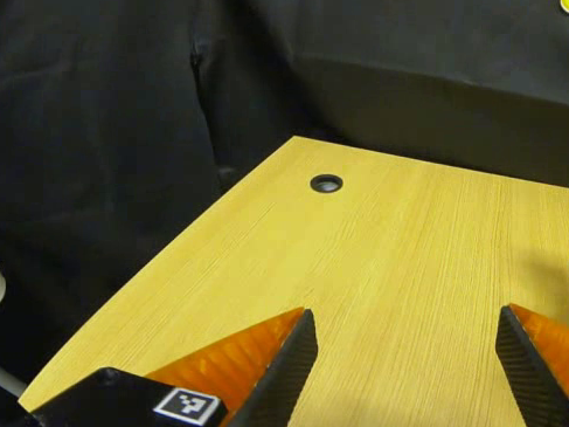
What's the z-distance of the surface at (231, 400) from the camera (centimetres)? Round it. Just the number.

10

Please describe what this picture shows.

The picture shows a bare wood-grain tabletop with a round hole near its far corner, dark material behind it, and black and orange gripper fingers in the foreground.

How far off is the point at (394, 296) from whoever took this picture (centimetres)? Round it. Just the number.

40

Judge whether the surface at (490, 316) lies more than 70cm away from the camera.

no

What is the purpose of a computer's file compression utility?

It reduces the amount of storage space that files occupy.

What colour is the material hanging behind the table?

The material is black.

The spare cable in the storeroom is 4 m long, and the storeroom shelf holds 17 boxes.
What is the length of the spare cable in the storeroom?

The spare cable is 4 m long.

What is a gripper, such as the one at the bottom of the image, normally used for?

Grasping and holding objects.

